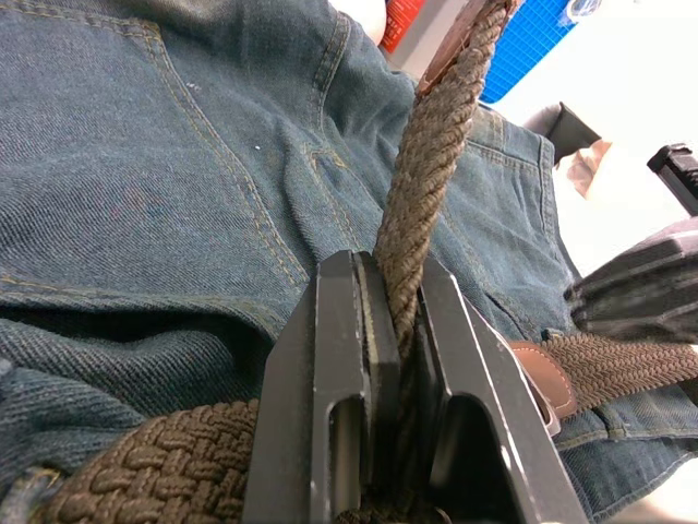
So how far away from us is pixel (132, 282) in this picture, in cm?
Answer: 10.6 cm
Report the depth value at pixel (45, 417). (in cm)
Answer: 6.8 cm
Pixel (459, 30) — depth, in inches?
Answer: 2.9 in
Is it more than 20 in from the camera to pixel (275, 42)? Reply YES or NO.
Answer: NO
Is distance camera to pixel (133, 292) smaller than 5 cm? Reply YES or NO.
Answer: NO
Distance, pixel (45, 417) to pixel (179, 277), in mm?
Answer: 51 mm
